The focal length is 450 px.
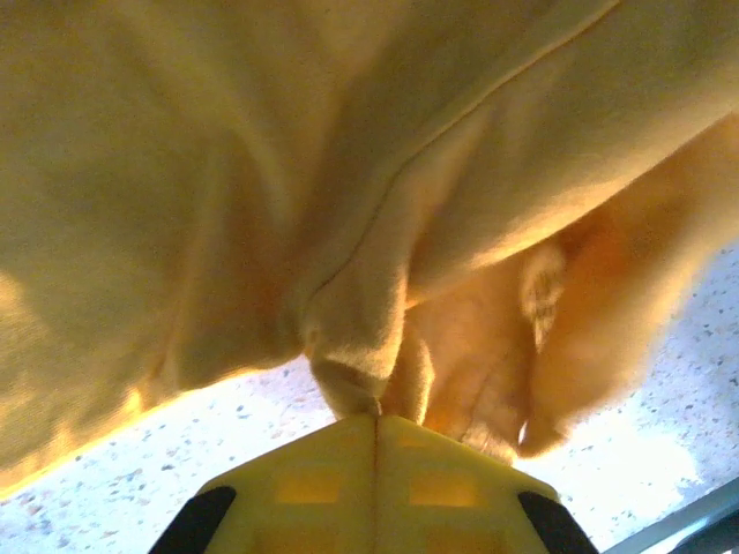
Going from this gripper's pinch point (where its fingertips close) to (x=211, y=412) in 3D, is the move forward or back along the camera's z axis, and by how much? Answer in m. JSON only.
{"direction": "forward", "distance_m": 0.027}

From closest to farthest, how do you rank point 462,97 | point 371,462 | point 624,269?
point 371,462 < point 462,97 < point 624,269

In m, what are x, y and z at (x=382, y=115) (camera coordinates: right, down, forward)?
(0.003, -0.036, 0.100)

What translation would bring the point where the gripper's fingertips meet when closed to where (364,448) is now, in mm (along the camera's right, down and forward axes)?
(-2, -5, -18)

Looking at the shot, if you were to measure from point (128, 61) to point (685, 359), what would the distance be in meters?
0.193

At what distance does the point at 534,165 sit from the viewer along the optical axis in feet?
0.281

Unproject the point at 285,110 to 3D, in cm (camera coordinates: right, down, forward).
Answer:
(-1.8, -3.6, 9.8)

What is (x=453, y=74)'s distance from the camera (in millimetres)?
95

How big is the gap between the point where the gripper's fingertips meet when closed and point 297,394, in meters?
0.038

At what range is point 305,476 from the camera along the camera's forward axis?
71 millimetres

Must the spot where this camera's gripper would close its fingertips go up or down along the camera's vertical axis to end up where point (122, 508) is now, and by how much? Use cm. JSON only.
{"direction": "down", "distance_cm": 3.0}

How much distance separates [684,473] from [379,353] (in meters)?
0.169

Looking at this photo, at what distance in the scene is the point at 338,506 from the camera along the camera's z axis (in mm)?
60

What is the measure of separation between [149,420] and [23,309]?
40 millimetres

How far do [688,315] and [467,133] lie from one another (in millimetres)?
119

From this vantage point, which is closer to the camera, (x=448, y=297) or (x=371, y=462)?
(x=371, y=462)

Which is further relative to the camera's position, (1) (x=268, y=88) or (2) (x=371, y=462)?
(1) (x=268, y=88)

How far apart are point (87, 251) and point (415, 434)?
0.078 metres

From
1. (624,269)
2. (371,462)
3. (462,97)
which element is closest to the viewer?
(371,462)

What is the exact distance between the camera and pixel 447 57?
0.316 ft

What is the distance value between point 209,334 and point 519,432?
89 mm

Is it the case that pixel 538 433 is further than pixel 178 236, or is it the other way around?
pixel 538 433

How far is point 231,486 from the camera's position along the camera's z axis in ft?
0.210

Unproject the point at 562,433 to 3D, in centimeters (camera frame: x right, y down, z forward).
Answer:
(5.5, 4.4, 12.6)

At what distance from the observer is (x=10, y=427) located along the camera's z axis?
10.5 cm

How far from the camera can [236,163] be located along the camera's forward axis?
9.9cm

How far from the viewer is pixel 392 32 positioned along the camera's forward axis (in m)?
0.097
